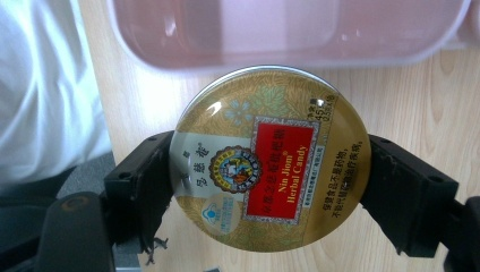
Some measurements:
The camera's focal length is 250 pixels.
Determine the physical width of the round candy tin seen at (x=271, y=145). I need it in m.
about 0.066 meters
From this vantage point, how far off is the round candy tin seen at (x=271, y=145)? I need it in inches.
about 3.1 inches
